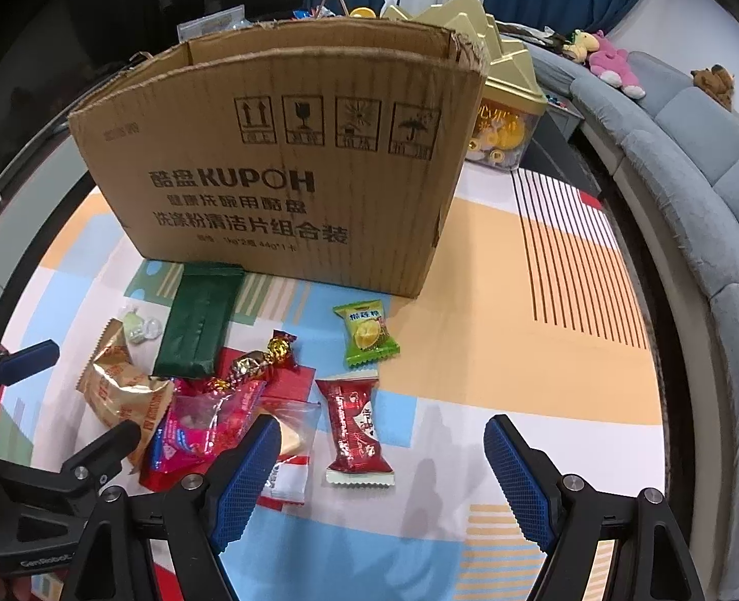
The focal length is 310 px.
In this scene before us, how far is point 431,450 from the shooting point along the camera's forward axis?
0.154 m

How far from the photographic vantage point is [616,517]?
0.047 metres

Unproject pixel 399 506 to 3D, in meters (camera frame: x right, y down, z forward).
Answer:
(0.015, 0.106, 0.137)

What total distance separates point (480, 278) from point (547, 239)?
97 mm

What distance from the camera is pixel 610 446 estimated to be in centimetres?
15.1

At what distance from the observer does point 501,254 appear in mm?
236

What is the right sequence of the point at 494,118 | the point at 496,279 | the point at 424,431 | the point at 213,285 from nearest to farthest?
the point at 424,431, the point at 213,285, the point at 496,279, the point at 494,118

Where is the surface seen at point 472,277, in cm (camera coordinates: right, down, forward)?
(7.5, -1.8, 22.0)

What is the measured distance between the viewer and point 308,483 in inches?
5.55

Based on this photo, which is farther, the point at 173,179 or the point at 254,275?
the point at 254,275

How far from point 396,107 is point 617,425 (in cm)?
23.9

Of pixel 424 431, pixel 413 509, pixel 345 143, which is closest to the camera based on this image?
pixel 345 143

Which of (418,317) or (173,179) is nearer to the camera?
(173,179)

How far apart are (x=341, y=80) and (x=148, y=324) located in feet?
0.649

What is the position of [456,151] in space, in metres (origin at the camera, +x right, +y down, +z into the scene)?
(0.032, -0.058, 0.108)

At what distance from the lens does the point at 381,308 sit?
19.1cm

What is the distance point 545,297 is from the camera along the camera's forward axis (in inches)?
8.45

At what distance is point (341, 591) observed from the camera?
108 mm

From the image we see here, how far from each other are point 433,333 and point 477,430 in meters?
0.066

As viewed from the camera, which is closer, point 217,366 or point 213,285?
point 217,366

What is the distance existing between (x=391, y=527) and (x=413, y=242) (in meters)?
0.148

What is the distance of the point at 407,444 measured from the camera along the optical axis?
0.155m

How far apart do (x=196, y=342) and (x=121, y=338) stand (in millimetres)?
52
